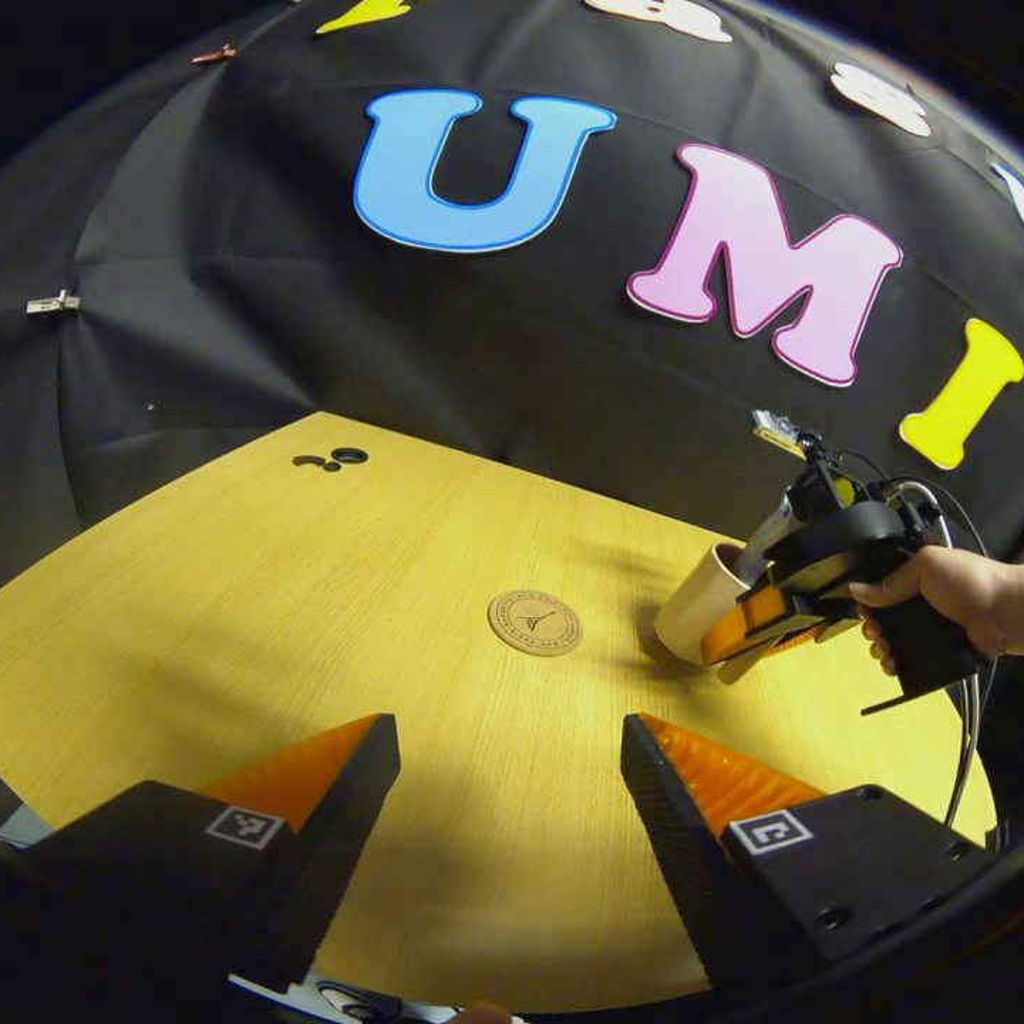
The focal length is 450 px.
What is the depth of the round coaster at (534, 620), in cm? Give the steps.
Real size: about 8.8 cm
Opposite edges: (493, 602), (576, 643)
Size in pixels = sqrt((576 - 493)^2 + (643 - 602)^2) = 93 px
Distance from the camera = focal length * real size / size in pixels = 450 * 8.8 / 93 = 42.6 cm
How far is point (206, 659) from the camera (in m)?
0.257
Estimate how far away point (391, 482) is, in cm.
57.0
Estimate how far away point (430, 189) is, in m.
0.462
